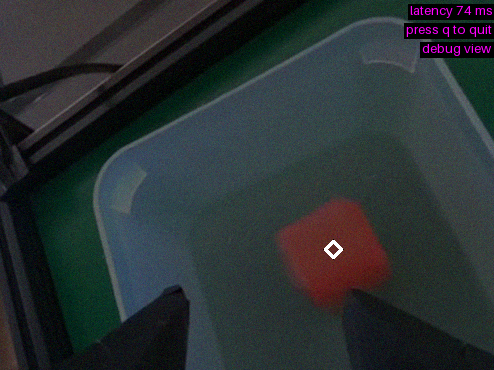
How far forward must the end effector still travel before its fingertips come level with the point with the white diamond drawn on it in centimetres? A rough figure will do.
~5 cm
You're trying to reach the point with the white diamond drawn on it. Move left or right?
Right
